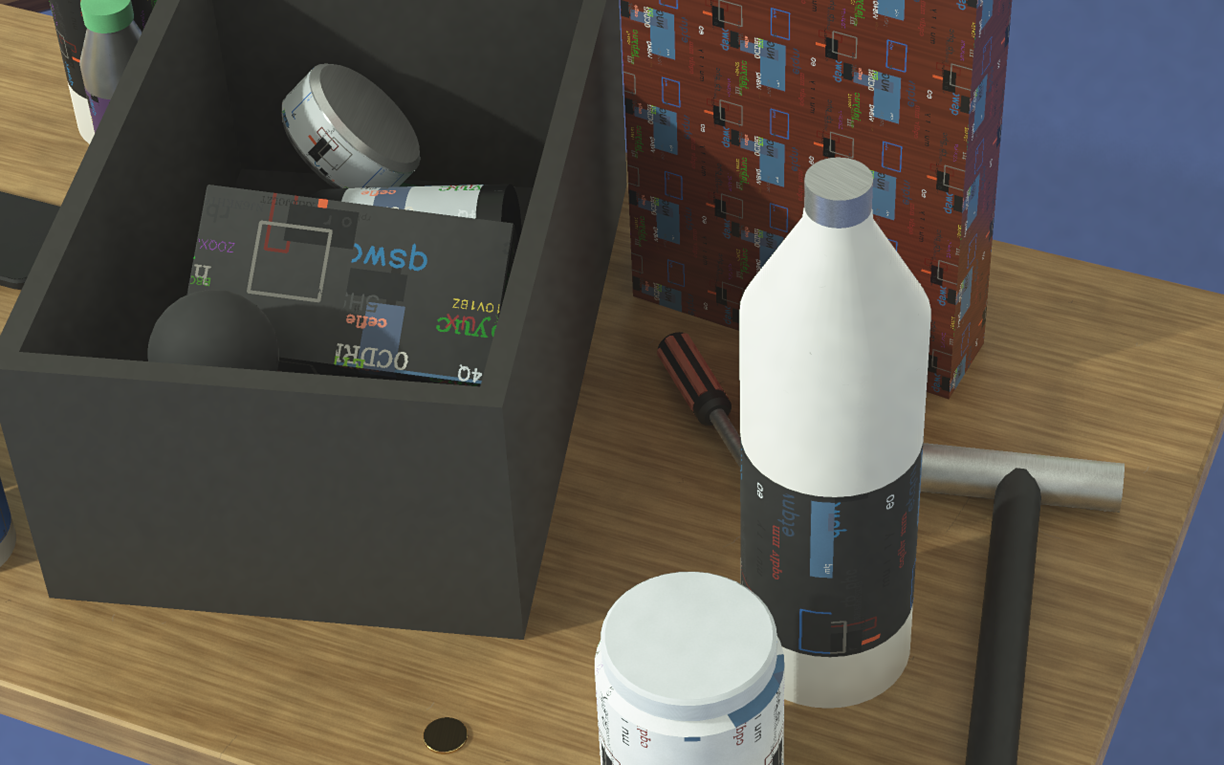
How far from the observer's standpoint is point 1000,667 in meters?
1.31

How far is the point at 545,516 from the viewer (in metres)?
1.41

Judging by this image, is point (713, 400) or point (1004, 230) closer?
point (713, 400)

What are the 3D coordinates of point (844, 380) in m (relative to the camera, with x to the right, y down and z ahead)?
(0.105, -0.001, 1.168)

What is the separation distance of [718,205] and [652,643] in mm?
355

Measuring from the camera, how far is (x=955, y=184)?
1379mm

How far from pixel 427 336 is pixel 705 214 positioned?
20.3 cm

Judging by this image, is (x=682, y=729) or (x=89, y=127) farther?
(x=89, y=127)

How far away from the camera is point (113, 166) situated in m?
1.41

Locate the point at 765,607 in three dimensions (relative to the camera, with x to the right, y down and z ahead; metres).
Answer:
(0.072, 0.105, 1.214)

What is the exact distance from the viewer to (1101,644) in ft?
4.43

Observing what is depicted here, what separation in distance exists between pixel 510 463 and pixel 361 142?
1.004ft

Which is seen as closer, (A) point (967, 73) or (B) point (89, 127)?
(A) point (967, 73)

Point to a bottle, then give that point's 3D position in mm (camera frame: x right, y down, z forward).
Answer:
[834,443], at (102, 28, 1195)

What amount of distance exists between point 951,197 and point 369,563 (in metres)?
0.36

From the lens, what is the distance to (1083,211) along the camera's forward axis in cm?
290.2

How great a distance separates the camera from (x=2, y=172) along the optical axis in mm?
1671

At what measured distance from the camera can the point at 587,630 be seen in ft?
4.50

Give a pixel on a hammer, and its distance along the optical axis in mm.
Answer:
[1012,567], 1357 mm
